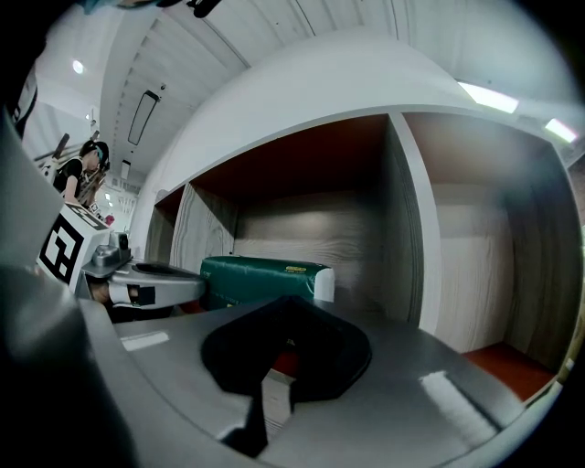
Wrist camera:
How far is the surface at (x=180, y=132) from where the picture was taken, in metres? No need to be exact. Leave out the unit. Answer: 1.12
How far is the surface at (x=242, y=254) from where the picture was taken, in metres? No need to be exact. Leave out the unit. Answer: 0.29
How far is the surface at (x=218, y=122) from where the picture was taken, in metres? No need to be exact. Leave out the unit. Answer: 0.55
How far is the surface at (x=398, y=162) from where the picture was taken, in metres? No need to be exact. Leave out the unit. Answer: 0.09
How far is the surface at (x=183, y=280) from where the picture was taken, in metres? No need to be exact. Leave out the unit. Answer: 0.12
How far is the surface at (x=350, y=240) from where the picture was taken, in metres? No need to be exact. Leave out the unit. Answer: 0.20
